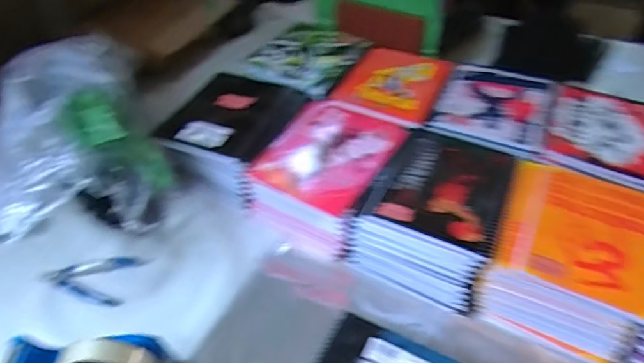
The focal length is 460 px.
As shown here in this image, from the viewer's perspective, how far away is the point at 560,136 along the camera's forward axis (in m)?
0.659

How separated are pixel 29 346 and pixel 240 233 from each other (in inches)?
11.22

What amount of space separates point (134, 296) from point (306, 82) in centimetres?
42.5

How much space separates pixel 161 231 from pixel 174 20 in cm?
57.8

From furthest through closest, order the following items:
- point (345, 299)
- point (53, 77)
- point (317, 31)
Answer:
point (317, 31) > point (53, 77) > point (345, 299)

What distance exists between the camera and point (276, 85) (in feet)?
2.606

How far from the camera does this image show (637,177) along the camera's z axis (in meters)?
0.605

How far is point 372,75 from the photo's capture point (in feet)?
2.605

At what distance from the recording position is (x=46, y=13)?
1031 millimetres

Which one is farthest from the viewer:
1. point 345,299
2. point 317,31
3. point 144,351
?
point 317,31

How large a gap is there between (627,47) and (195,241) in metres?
1.009

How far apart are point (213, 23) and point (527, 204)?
31.85 inches

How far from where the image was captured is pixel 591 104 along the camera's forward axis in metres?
0.714

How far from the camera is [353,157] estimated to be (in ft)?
2.067

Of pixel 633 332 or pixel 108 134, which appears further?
pixel 108 134

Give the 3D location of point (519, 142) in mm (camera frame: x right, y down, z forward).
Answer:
(283, -56, 654)

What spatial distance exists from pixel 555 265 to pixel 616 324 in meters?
0.086

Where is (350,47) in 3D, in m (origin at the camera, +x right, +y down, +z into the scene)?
(0.053, -0.251, 0.854)

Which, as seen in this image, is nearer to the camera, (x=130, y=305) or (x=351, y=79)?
(x=130, y=305)

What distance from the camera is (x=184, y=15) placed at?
1047mm

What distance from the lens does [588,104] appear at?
2.338ft

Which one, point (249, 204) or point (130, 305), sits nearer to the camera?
point (130, 305)

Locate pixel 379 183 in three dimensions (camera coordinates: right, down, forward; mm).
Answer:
(75, 3, 592)
